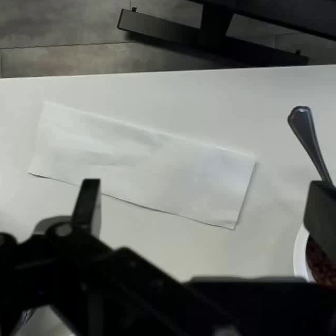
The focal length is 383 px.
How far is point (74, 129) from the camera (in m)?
0.41
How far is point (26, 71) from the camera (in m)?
1.27
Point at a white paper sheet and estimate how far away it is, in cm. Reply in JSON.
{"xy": [149, 165], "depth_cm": 40.3}
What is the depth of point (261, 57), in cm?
110.7
